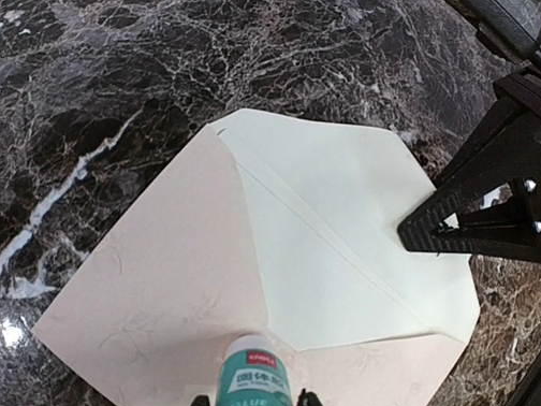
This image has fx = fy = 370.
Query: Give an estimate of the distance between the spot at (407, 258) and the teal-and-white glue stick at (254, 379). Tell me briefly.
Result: It's about 10.3 centimeters.
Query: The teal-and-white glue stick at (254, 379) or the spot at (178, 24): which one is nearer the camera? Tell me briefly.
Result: It's the teal-and-white glue stick at (254, 379).
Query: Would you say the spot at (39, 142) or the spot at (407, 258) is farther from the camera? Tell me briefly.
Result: The spot at (407, 258) is deeper.
